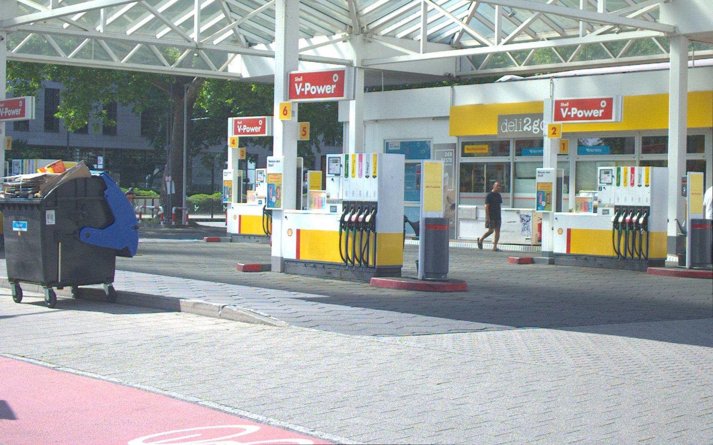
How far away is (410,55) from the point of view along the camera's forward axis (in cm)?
3725

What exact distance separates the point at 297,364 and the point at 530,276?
1239 centimetres

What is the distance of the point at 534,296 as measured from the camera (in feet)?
58.5

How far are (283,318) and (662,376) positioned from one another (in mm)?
4911

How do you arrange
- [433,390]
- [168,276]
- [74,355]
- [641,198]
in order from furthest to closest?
[641,198]
[168,276]
[74,355]
[433,390]

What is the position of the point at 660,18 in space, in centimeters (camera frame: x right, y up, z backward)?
(795, 514, -3303)

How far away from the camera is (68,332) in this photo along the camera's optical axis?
475 inches

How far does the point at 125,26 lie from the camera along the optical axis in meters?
37.6

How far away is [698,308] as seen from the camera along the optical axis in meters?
16.8

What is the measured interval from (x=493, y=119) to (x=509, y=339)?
877 inches

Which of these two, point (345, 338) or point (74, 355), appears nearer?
point (74, 355)

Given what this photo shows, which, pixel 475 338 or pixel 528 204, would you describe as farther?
pixel 528 204

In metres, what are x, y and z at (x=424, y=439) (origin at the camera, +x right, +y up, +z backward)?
(0.40, -1.25, -7.23)

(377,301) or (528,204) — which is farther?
(528,204)

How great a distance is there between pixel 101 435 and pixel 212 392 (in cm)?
147

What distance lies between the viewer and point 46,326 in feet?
41.2

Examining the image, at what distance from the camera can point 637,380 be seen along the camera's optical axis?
9149 mm

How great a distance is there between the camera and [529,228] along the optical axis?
31851 mm

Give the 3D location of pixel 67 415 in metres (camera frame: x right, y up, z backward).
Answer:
(-1.85, -1.26, -8.20)

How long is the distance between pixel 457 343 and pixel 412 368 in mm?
1715

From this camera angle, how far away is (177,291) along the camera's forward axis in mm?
16570

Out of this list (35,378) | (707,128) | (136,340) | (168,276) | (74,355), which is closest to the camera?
(35,378)

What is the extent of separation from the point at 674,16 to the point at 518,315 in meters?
15.3
